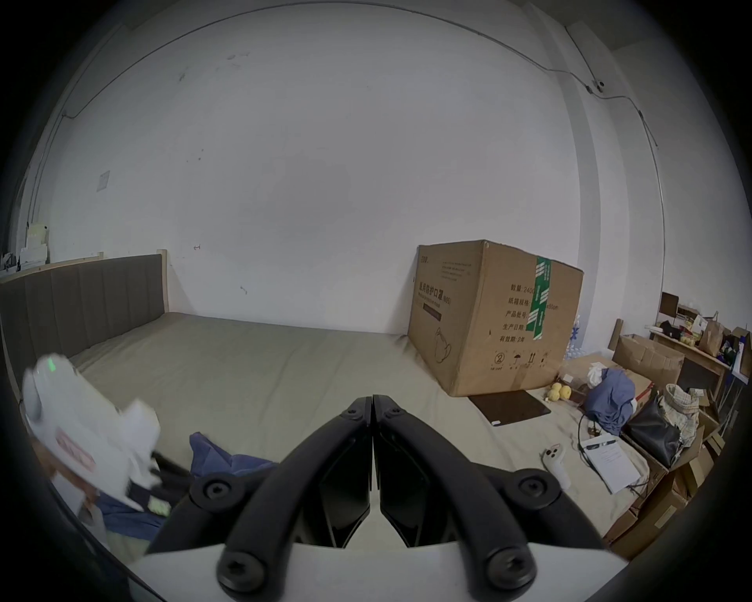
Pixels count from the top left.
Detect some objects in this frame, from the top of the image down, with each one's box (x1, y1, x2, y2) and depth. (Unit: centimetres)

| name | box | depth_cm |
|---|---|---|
| large cardboard box | [409, 240, 583, 396] | 60.7 |
| dark brown flat board | [468, 390, 550, 426] | 58.4 |

